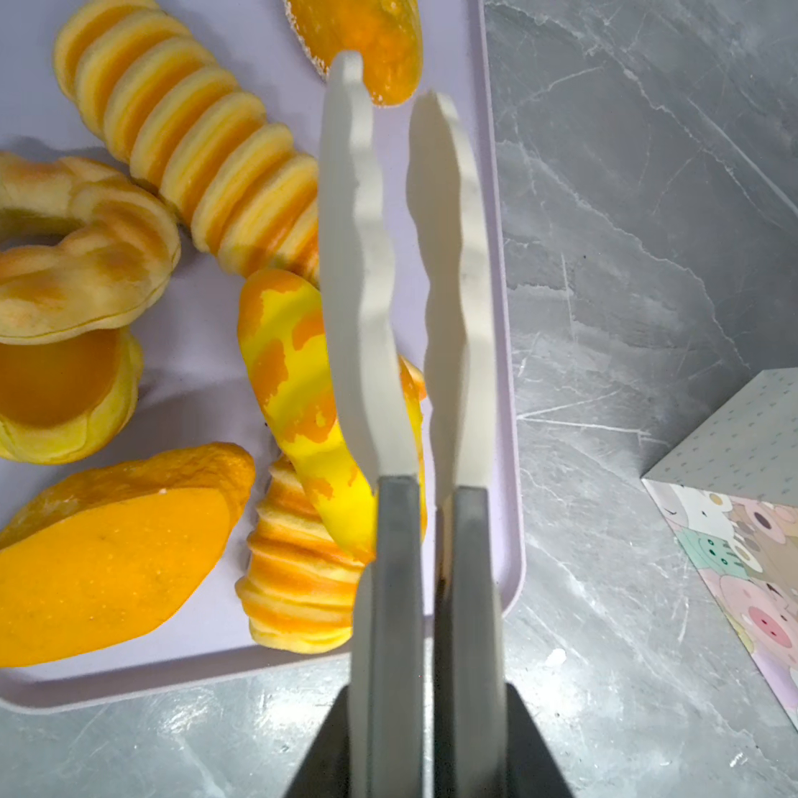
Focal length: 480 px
Give me the side offset to the oval bun seen at (89, 558), measured from the fingertips. Measure in inches. Reply in plain English. Relative to the jaws, the side-to-side position of the oval bun seen at (89, 558) is 5.1 in left.
Please find the distance between the marbled yellow bun seen at (290, 375) and the gripper's fingertips. Measure in inches. Reply in plain English. The straight-line distance between the gripper tips and the marbled yellow bun seen at (290, 375) is 5.0 in.
How far does the arm still need to advance before the fingertips are even with the oval bun seen at (89, 558), in inches? Reply in plain English. The forward distance from the fingertips along the tool axis to the oval bun seen at (89, 558) is 3.4 in.
Where does the tart lie vertically with respect to the gripper's line of approach, according to the wrist camera, in inches? Reply in plain English. The TCP, moving up or down in the tool frame to center on the tart, needs to go 0.8 in up.
Determine if the end effector, advanced 8 in along its pointing direction, would still be short of the tart. Nope
Q: in the tool frame, how should the end effector translate to align with the fake bread, in inches? Reply in plain English. Centering the claw on the fake bread means moving it 3.9 in left and 4.0 in up.
What is the projected distance from the fingertips to the fake bread along the approach direction, in inches? Reply in plain English. The axial distance from the jaws to the fake bread is 7.0 in.
Determine if the tart is positioned left of the end effector. Yep
